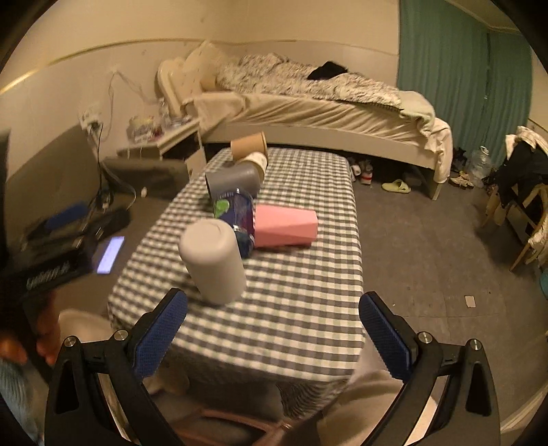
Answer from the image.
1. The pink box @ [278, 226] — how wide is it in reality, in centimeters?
Something like 5.7 centimeters.
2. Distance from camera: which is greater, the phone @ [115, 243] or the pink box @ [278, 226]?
The phone, by depth.
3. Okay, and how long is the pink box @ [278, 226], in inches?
My estimate is 3.7 inches.
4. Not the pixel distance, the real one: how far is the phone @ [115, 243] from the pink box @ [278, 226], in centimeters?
It's about 66.7 centimeters.
